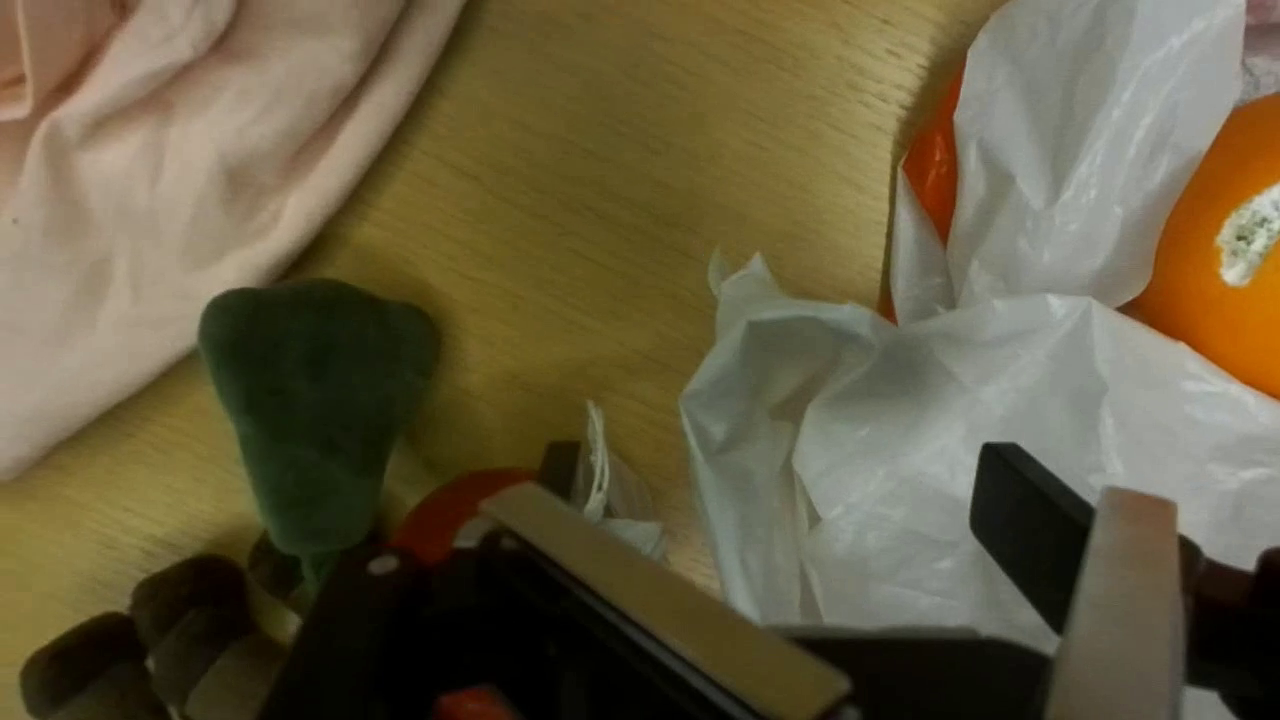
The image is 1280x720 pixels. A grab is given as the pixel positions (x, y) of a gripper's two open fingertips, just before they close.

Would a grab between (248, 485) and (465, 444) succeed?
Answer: Yes

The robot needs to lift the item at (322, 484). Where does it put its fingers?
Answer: [[278, 260], [392, 523]]

